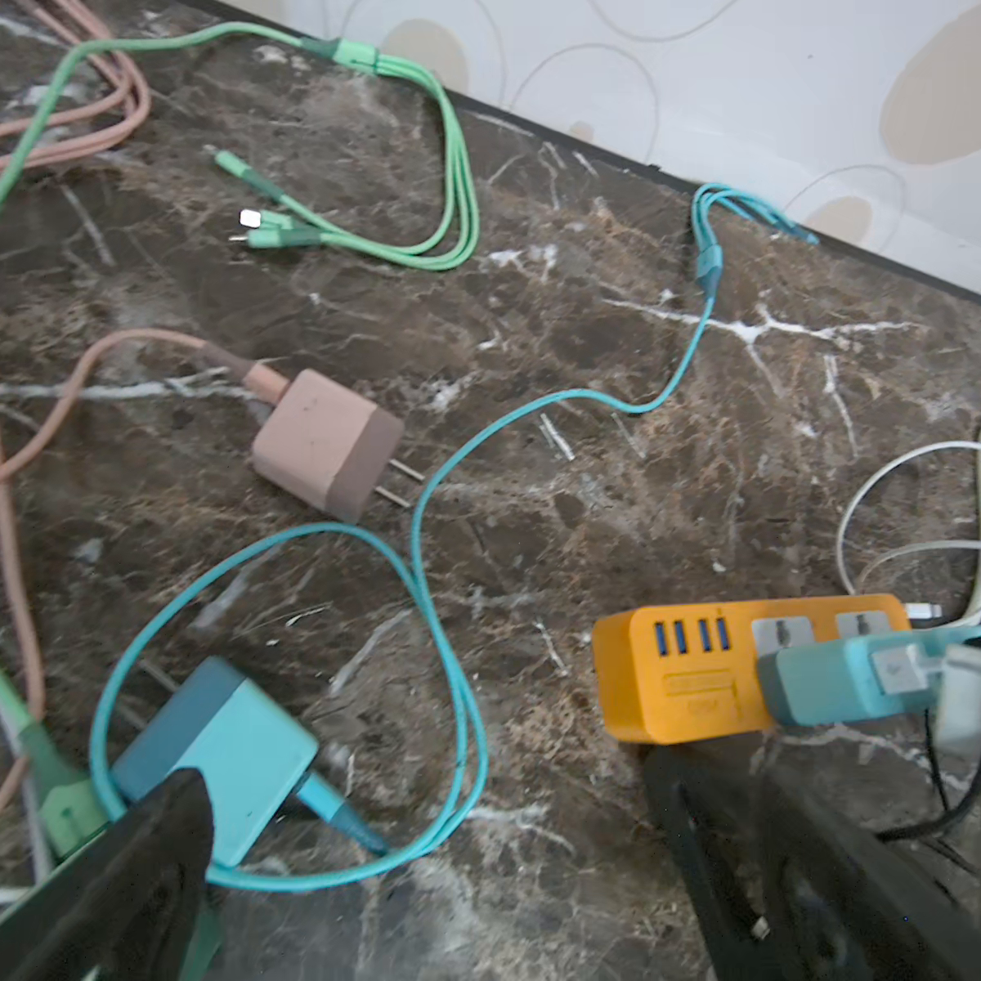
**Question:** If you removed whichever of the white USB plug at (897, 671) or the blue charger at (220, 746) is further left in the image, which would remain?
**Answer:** the white USB plug

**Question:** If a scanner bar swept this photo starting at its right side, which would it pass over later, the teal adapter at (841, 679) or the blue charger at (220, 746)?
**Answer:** the blue charger

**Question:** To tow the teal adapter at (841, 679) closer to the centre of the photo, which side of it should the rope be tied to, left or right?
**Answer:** left

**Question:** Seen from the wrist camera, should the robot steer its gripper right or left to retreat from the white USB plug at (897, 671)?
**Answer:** left

